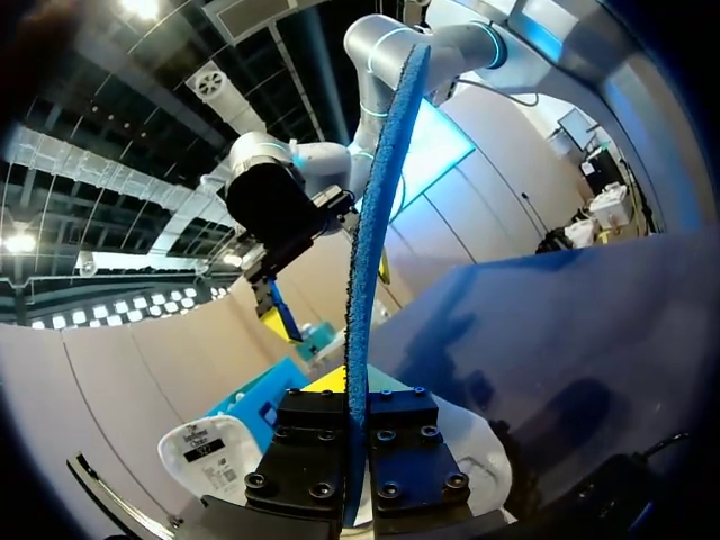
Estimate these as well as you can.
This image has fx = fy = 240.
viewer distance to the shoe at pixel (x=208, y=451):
0.11 m
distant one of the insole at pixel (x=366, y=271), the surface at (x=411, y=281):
the surface at (x=411, y=281)
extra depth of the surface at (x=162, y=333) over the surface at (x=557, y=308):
1.44 m
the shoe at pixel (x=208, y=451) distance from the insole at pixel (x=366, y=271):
0.18 m
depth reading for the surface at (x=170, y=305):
4.64 m
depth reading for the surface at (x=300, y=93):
3.94 m
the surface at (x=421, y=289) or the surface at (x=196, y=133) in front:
the surface at (x=421, y=289)
